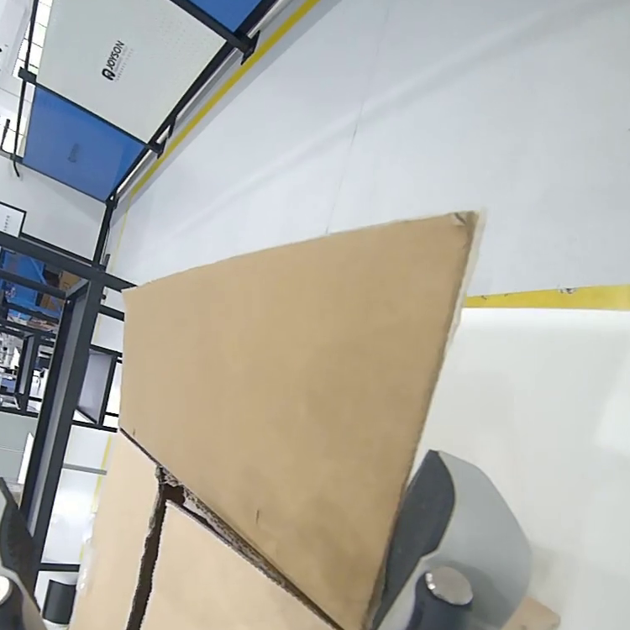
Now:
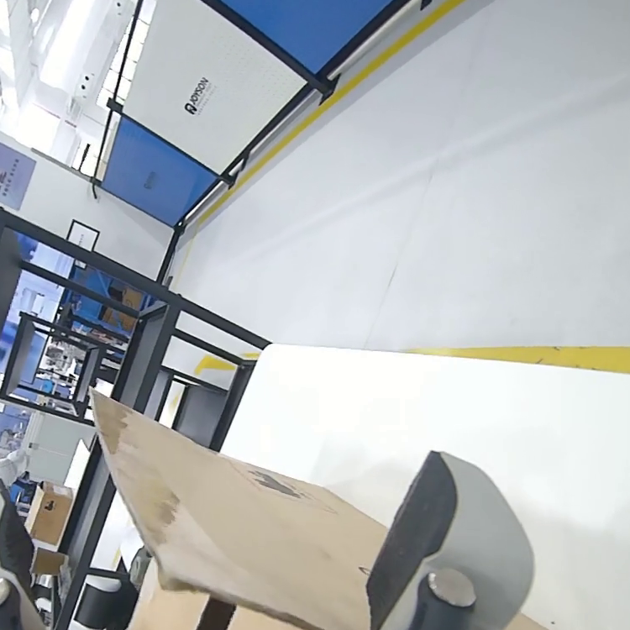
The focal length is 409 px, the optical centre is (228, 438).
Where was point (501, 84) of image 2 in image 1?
[422, 31]
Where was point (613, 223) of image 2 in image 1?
[537, 164]
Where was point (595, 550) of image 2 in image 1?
[515, 487]
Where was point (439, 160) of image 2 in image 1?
[367, 114]
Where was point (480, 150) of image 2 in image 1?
[407, 100]
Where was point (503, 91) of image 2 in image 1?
[425, 38]
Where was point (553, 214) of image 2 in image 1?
[479, 160]
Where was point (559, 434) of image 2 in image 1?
[475, 372]
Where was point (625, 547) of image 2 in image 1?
[544, 481]
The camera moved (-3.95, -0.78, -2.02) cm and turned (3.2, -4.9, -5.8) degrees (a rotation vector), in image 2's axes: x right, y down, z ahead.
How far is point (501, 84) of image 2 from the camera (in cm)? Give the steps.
Match in image 1: (422, 31)
Lens distortion: too large to triangulate
Estimated depth ≈ 118.8 cm
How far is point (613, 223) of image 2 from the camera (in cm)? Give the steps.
Match in image 1: (537, 164)
Lens distortion: too large to triangulate
Estimated depth ≈ 79.4 cm
